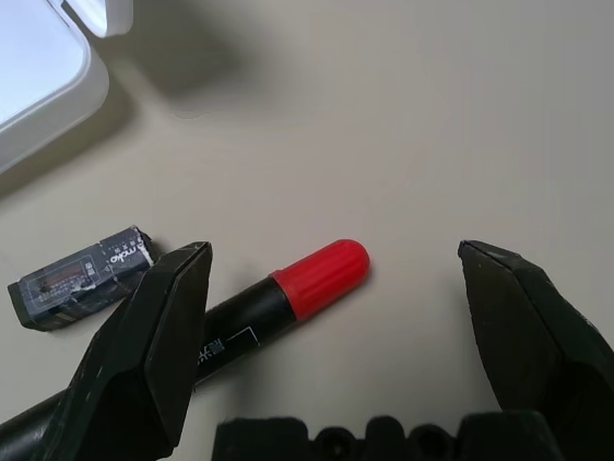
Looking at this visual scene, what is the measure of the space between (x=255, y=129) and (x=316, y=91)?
0.107ft

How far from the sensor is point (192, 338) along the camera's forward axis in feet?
0.36

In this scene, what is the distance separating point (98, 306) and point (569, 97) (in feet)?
0.70

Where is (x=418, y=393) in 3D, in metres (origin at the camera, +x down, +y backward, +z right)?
(0.055, -0.146, 0.038)

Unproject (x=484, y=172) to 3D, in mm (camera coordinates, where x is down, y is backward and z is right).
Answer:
(-24, -179, 73)

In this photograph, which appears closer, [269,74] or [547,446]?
[547,446]

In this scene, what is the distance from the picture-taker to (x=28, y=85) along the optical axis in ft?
0.55

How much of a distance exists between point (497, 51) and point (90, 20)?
6.83 inches

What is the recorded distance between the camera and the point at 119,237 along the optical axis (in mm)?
137

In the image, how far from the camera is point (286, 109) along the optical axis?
7.09 inches

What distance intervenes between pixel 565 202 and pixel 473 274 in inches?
3.51

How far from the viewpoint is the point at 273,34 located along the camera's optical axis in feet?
0.64

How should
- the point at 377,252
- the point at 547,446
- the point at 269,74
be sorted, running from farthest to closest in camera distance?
the point at 269,74, the point at 377,252, the point at 547,446

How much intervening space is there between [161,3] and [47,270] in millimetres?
131

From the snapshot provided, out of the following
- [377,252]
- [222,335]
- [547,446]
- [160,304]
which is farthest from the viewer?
[377,252]

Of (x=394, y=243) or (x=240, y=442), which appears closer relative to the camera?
(x=240, y=442)

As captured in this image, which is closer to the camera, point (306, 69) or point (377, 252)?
point (377, 252)

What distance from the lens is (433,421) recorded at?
14.4cm

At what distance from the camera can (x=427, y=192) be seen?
0.567 ft

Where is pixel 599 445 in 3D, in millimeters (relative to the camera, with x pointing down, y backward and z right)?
(36, -72, 49)

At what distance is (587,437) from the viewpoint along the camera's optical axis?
7.5cm

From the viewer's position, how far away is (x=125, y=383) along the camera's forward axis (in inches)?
3.19

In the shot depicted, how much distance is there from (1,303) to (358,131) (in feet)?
0.48
